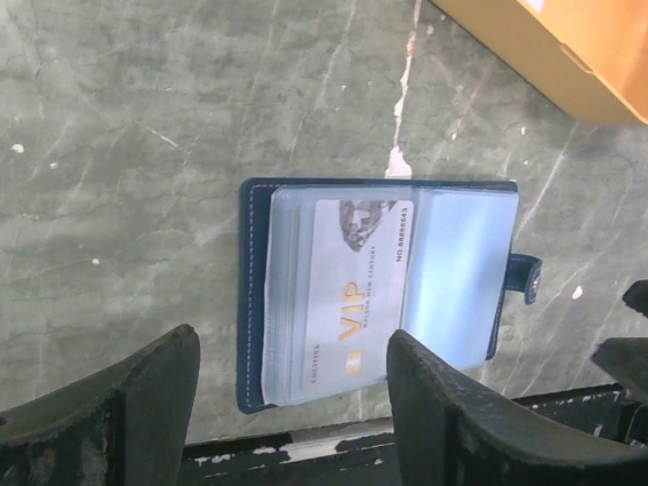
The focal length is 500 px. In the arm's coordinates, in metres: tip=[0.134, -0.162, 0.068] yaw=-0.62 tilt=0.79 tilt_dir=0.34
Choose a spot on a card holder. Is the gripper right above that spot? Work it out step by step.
Card holder: pixel (342, 222)
Spot straight below the gripper: (217, 282)
Gap right in the image: about 0.051 m
Gap up in the image: about 0.023 m
Image right, in the arm's axes = (cos(yaw), sin(yaw)) = (cos(-0.62), sin(-0.62)) = (0.814, -0.581)
Image up, in the arm's axes = (-sin(yaw), cos(yaw)) = (0.581, 0.814)
Move = gap right * image right + gap up * image up = 0.051 * (0.814, -0.581) + 0.023 * (0.581, 0.814) = (0.055, -0.011) m
Goal = tip + move = (0.134, -0.162) + (0.055, -0.011) = (0.189, -0.173) m
Distance to move = sqrt(0.055^2 + (-0.011)^2) = 0.056 m
Lined up (within 0.02 m)? 0.056 >= 0.02, so no
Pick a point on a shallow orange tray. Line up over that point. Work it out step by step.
Shallow orange tray: pixel (610, 54)
Spot straight below the gripper: (217, 282)
Gap right in the image: about 0.232 m
Gap up in the image: about 0.108 m
Image right, in the arm's axes = (cos(yaw), sin(yaw)) = (cos(-0.62), sin(-0.62)) = (0.814, -0.581)
Image up, in the arm's axes = (-sin(yaw), cos(yaw)) = (0.581, 0.814)
Move = gap right * image right + gap up * image up = 0.232 * (0.814, -0.581) + 0.108 * (0.581, 0.814) = (0.252, -0.047) m
Goal = tip + move = (0.134, -0.162) + (0.252, -0.047) = (0.386, -0.209) m
Distance to move = sqrt(0.252^2 + (-0.047)^2) = 0.256 m
Lined up already (within 0.02 m)? 0.256 >= 0.02, so no
